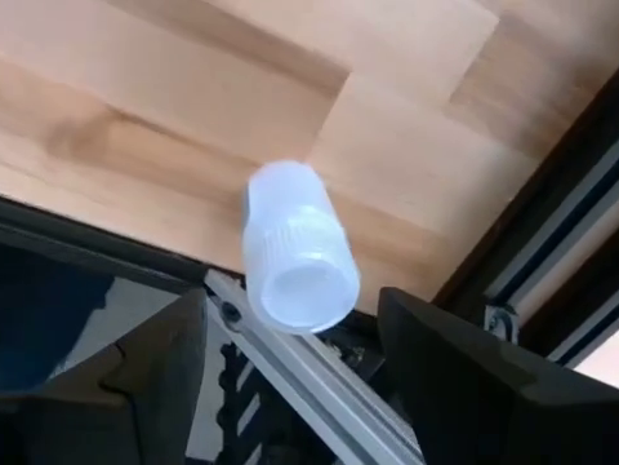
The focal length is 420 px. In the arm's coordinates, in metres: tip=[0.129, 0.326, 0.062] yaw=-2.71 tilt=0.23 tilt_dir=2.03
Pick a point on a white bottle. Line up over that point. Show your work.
White bottle: at (298, 246)
Where the gripper would land: (297, 278)
Gap right in the picture ≈ 0.001 m
Gap up in the picture ≈ 0.006 m
Picture right, in the arm's axes = (cos(yaw), sin(yaw)) = (cos(-2.71), sin(-2.71)) = (-0.908, -0.418)
Picture up, in the arm's axes = (-sin(yaw), cos(yaw)) = (0.418, -0.908)
Move = gap right × picture right + gap up × picture up = 0.001 × (-0.908, -0.418) + 0.006 × (0.418, -0.908) = (0.002, -0.006) m
New position = tip + move = (0.129, 0.326) + (0.002, -0.006) = (0.131, 0.320) m
Length of the move = √(0.002² + (-0.006)²) = 0.006 m
Already lined up (within 0.02 m)? 0.006 < 0.02, so yes
